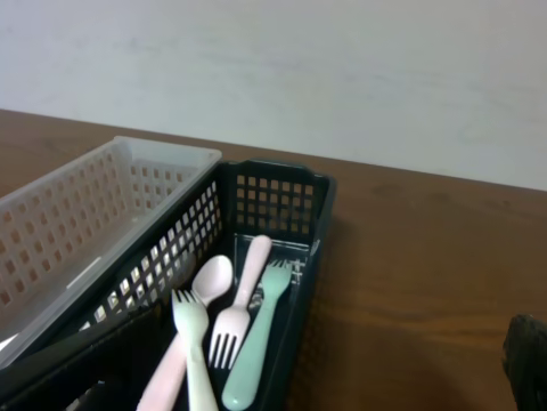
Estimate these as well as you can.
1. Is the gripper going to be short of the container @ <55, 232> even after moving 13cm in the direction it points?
Yes
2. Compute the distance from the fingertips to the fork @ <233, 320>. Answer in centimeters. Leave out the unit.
21.2
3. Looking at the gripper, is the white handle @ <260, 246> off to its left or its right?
left
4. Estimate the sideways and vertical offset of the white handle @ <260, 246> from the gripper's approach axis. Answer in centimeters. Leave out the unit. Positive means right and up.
-7.0, -12.0
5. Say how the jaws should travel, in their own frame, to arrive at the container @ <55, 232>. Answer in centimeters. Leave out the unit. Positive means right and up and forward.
-23.9, -8.3, 20.5
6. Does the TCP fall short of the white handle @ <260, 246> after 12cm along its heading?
Yes
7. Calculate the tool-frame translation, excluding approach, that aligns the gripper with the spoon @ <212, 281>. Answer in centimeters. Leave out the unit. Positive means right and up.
-10.7, -13.0
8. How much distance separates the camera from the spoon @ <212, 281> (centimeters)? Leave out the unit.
33.2
